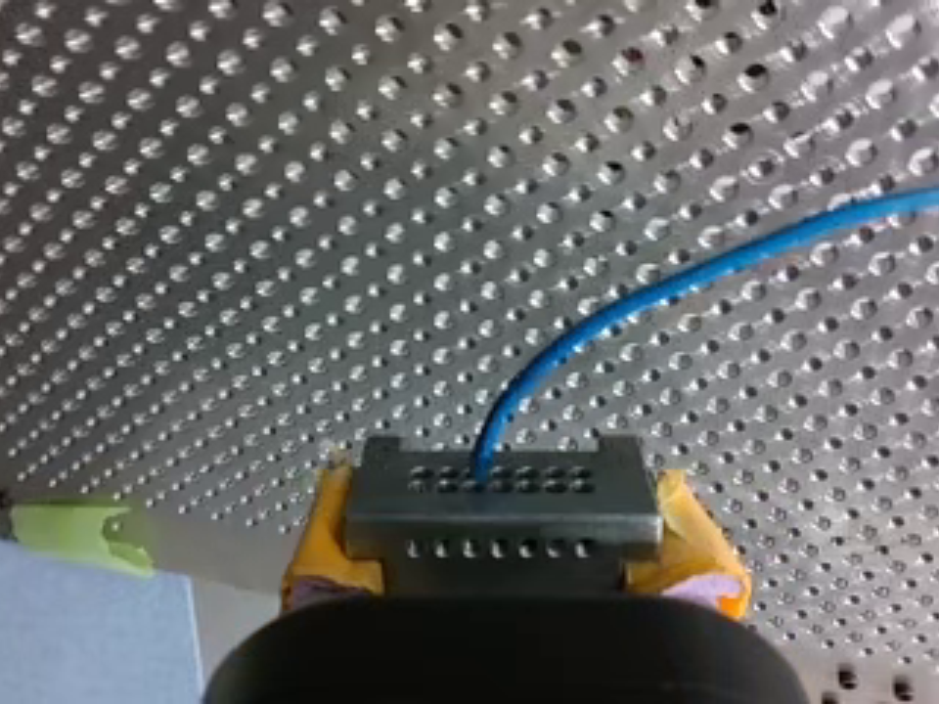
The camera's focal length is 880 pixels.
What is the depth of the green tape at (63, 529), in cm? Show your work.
Actual span ~ 7.2 cm
Opposite edges: (11, 514), (126, 540)
Span in the image = sqrt((126 - 11)**2 + (540 - 514)**2) = 118 px
Depth = focal length * actual span / span in the image = 880 * 7.2 / 118 = 53.7 cm
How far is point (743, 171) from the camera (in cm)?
30.6
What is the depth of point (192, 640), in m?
0.625
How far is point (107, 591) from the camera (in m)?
0.594
